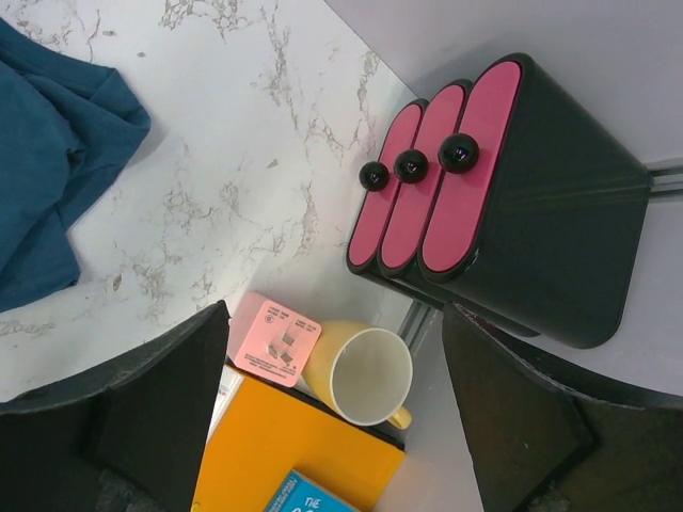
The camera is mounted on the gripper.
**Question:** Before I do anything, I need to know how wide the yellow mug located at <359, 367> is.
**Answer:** 9.4 centimeters

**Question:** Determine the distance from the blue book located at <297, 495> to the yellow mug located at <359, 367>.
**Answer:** 13.4 centimeters

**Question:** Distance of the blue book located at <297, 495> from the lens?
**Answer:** 38.8 centimeters

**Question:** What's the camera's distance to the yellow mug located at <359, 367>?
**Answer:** 39.0 centimeters

